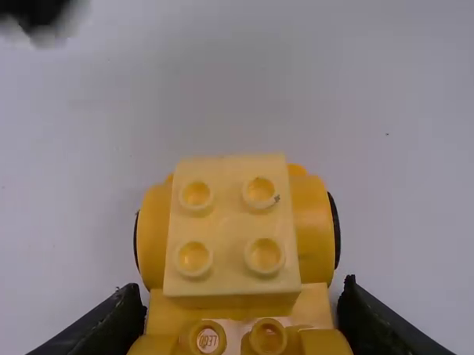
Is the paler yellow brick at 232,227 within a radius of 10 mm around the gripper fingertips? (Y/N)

N

